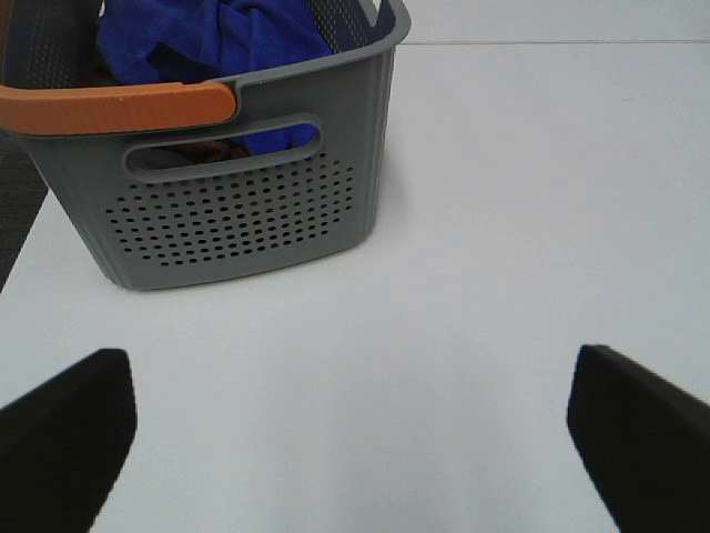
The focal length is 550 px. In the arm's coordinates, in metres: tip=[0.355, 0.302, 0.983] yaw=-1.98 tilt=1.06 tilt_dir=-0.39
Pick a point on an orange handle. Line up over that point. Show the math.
Orange handle: pixel (112, 106)
Where the gripper would land: below the picture
Error right in the picture ~ -0.127 m
Error up in the picture ~ 0.188 m
Picture right, in the arm's axes = (cos(yaw), sin(yaw)) = (cos(-1.98), sin(-1.98)) = (-0.398, -0.917)
Picture up, in the arm's axes = (-sin(yaw), cos(yaw)) = (0.917, -0.398)
Move = error right * picture right + error up * picture up = -0.127 * (-0.398, -0.917) + 0.188 * (0.917, -0.398) = (0.223, 0.042) m
Goal = tip + move = (0.355, 0.302) + (0.223, 0.042) = (0.578, 0.344) m
Length of the move = sqrt(0.223**2 + 0.042**2) = 0.227 m
Lined up before the move (within 0.02 m)? 0.227 >= 0.02, so no
